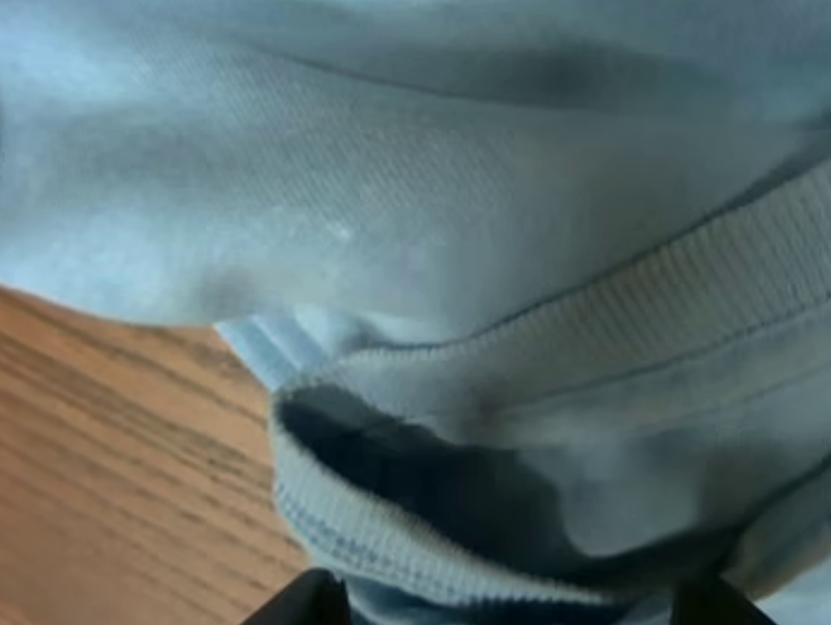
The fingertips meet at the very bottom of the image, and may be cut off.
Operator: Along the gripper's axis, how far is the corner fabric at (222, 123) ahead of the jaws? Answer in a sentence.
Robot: The axial distance from the jaws to the corner fabric at (222, 123) is 3.4 cm.
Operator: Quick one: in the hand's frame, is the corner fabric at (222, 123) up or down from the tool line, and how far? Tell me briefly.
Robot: It's 5.3 cm up.
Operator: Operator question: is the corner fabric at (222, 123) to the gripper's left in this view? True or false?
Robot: true
